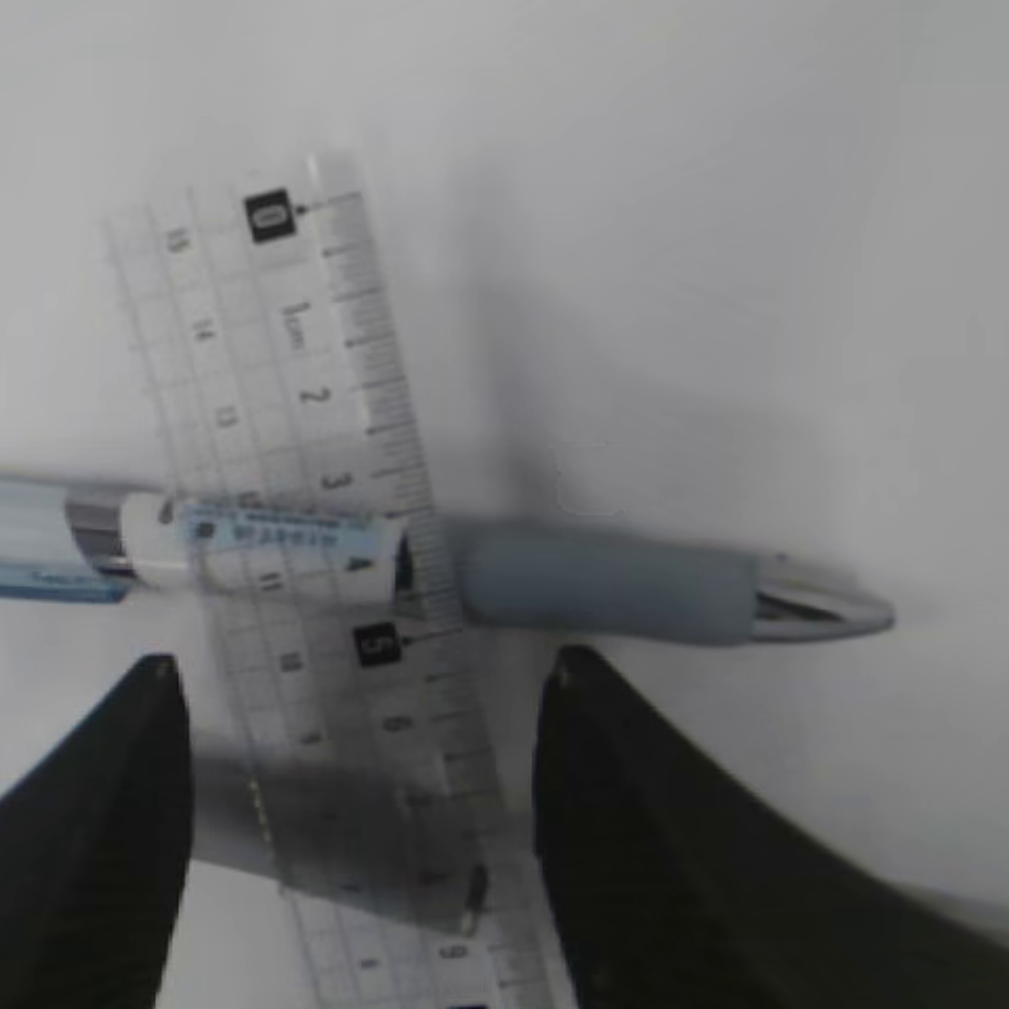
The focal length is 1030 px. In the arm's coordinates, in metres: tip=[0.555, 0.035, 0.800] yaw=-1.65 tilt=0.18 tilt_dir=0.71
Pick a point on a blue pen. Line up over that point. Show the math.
Blue pen: at (278, 558)
Where the gripper would land: (360, 660)
Offset right in the image ≈ -0.009 m
Offset up in the image ≈ 0.014 m
Image right, in the arm's axes = (cos(yaw), sin(yaw)) = (cos(-1.65), sin(-1.65)) = (-0.079, -0.997)
Image up, in the arm's axes = (-sin(yaw), cos(yaw)) = (0.997, -0.079)
Move = offset right · image right + offset up · image up = -0.009 · (-0.079, -0.997) + 0.014 · (0.997, -0.079) = (0.015, 0.008) m
Target = tip + move = (0.555, 0.035) + (0.015, 0.008) = (0.570, 0.043) m
Length of the move = √(0.015² + 0.008²) = 0.017 m
Lined up before the move (within 0.02 m)? 0.017 < 0.02, so yes
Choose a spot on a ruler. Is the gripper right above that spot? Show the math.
Ruler: at (318, 566)
Where the gripper would land: (360, 660)
Offset right in the image ≈ -0.005 m
Offset up in the image ≈ 0.014 m
Image right, in the arm's axes = (cos(yaw), sin(yaw)) = (cos(-1.65), sin(-1.65)) = (-0.079, -0.997)
Image up, in the arm's axes = (-sin(yaw), cos(yaw)) = (0.997, -0.079)
Move = offset right · image right + offset up · image up = -0.005 · (-0.079, -0.997) + 0.014 · (0.997, -0.079) = (0.014, 0.004) m
Target = tip + move = (0.555, 0.035) + (0.014, 0.004) = (0.569, 0.039) m
Length of the move = √(0.014² + 0.004²) = 0.015 m
Lined up (within 0.02 m)? 0.015 < 0.02, so yes
